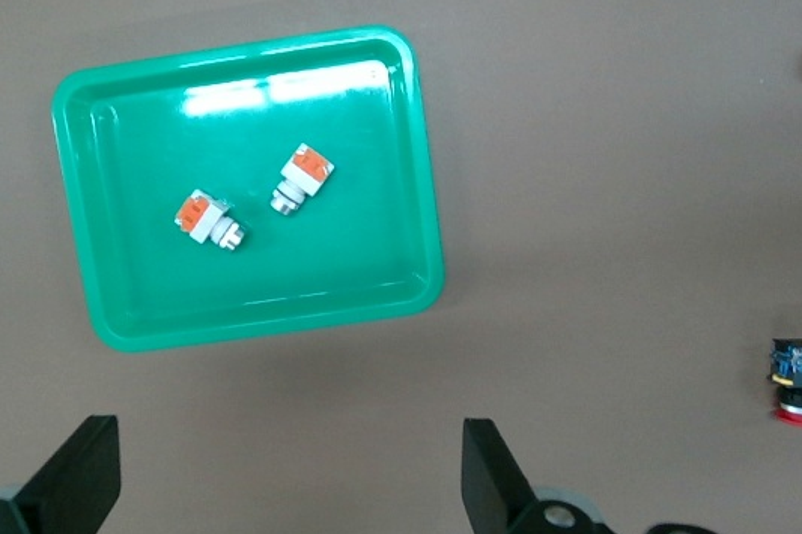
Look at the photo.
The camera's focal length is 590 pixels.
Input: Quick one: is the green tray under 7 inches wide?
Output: no
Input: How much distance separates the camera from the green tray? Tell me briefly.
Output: From the lens, the green tray is about 21.8 inches away.
